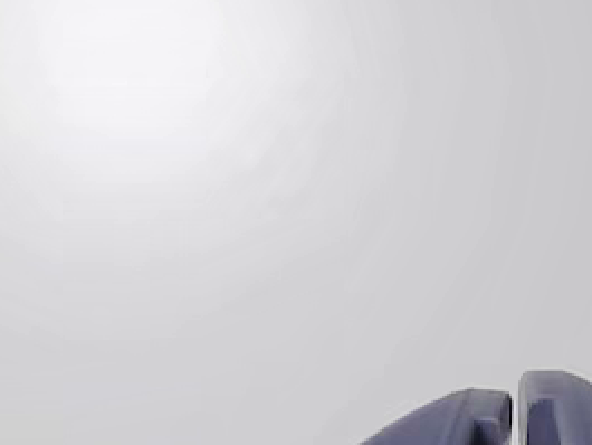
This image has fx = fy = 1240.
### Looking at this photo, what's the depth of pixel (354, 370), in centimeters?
roughly 32 centimeters

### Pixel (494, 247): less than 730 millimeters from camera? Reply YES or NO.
YES

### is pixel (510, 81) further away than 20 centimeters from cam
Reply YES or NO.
YES

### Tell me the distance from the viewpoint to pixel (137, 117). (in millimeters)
roughly 332 millimeters

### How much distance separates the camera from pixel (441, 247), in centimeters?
roughly 32 centimeters

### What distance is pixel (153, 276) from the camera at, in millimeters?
roughly 328 millimeters

